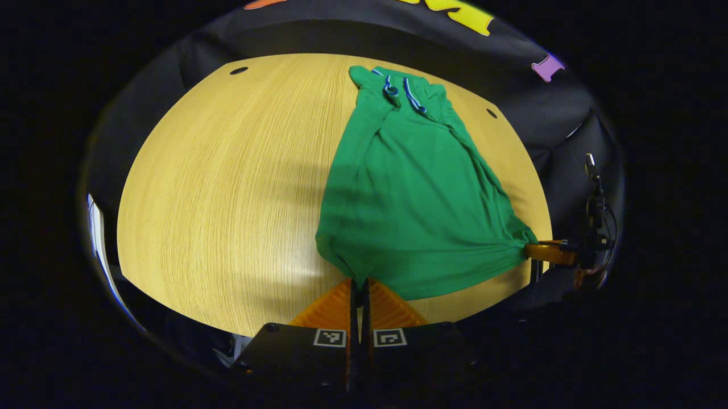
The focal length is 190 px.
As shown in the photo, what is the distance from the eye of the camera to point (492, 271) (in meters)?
0.23

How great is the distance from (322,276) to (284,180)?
0.472 ft

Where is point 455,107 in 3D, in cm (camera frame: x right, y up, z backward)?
(25.4, 31.2, -37.4)

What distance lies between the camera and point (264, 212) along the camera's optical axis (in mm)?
201

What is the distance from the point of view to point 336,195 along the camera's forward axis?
22.1cm

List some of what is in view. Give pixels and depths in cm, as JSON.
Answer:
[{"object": "tabletop", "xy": [227, 182], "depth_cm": 19.9}, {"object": "shirt", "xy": [409, 199], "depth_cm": 24.0}]

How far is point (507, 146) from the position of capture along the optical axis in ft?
1.25

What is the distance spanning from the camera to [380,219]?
22.3 cm

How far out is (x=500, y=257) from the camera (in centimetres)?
24.3

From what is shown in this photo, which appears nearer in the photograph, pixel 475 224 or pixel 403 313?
pixel 403 313

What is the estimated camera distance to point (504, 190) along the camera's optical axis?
1.013ft

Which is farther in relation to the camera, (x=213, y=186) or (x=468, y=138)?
(x=468, y=138)

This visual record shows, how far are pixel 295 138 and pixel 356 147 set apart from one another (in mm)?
95

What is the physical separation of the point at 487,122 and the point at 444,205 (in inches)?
16.58

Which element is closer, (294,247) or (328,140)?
(294,247)

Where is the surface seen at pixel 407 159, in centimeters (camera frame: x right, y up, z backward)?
(6.9, 8.4, -26.1)

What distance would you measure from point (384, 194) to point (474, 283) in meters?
0.21

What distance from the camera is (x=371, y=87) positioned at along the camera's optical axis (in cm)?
31.5
